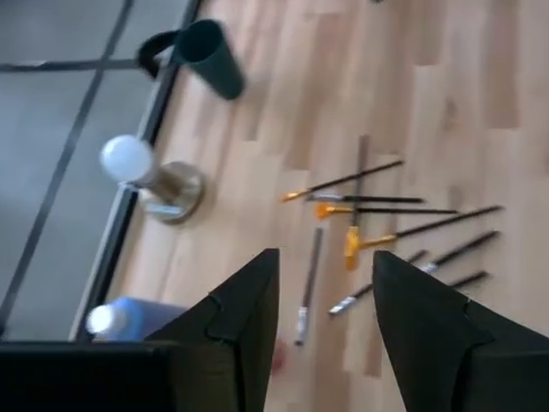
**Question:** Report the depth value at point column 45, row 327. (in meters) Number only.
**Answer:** 1.640

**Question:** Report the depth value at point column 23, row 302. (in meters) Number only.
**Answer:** 1.729

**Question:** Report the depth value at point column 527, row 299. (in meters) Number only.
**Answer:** 0.384

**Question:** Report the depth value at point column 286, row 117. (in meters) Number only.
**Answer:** 0.570

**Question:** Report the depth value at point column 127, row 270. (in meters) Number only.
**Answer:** 0.569

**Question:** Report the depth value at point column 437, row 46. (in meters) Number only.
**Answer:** 0.525

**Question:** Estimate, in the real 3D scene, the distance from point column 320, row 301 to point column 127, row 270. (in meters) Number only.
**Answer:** 0.302

